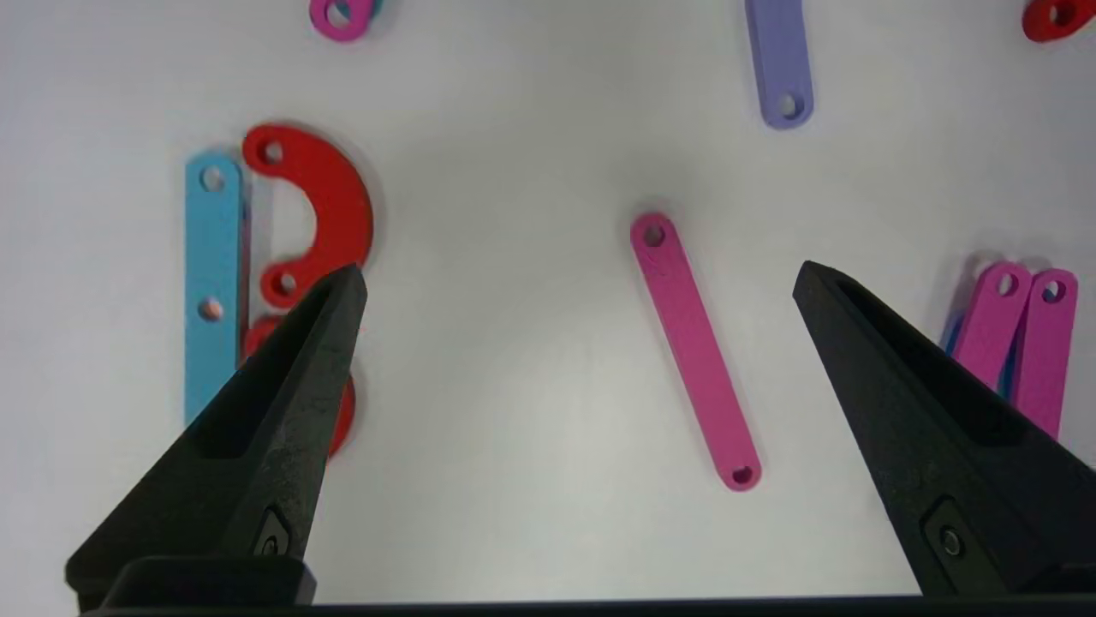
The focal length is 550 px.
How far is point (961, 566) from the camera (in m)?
0.07
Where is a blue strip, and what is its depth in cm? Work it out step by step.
Pixel: (210, 282)
Endpoints: (184, 287), (240, 288)
Size in the image = sqrt((240 - 184)**2 + (288 - 287)**2) = 56 px
True size ~ 2.1 cm
Depth = focal length * true size / size in the image = 550 * 2.1 / 56 = 20.6 cm
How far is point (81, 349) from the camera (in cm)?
23.0
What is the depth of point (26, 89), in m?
0.21
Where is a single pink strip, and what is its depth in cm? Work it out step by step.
Pixel: (694, 351)
Endpoints: (674, 359), (716, 344)
Size in the image = sqrt((716 - 674)**2 + (359 - 344)**2) = 45 px
True size ~ 1.9 cm
Depth = focal length * true size / size in the image = 550 * 1.9 / 45 = 23.2 cm
